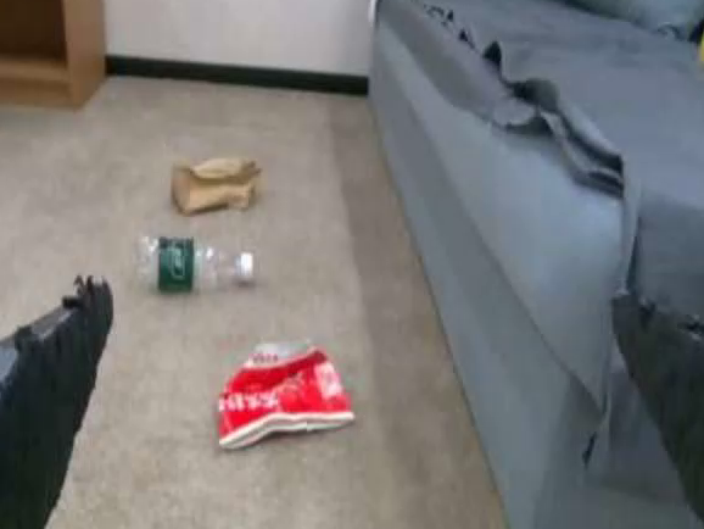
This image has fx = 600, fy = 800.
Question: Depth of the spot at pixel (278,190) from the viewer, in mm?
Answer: 1274 millimeters

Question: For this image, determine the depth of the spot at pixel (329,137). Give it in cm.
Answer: 157.8 centimeters

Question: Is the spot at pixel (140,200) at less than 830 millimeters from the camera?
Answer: no

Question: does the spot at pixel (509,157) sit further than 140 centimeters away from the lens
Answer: no

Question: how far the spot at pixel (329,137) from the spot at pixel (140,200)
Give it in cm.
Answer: 57.9 centimeters

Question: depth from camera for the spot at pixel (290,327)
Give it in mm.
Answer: 886 millimeters

